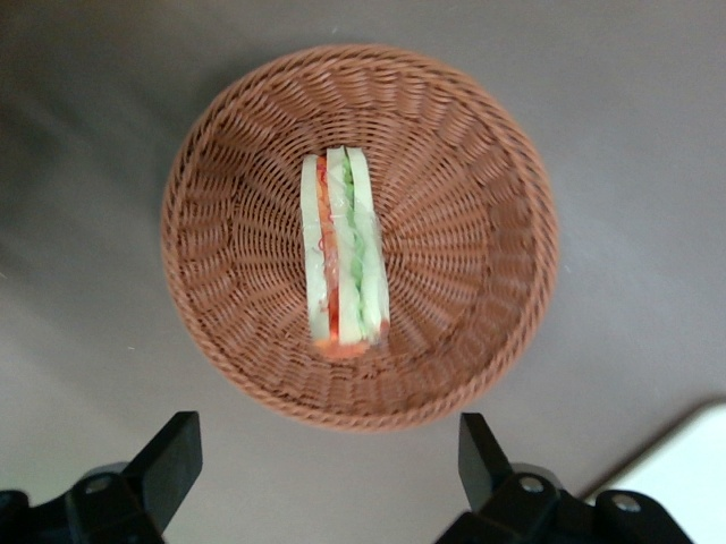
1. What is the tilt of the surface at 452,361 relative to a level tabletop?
Around 59 degrees.
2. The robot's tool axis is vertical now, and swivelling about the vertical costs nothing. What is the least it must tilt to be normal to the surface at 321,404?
Around 63 degrees.
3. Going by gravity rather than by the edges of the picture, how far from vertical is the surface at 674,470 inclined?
Around 89 degrees.
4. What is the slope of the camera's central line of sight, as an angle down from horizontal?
Around 73 degrees.
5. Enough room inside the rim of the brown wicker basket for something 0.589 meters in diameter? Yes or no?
No.
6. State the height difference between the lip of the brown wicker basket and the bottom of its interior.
Around 0.043 meters.
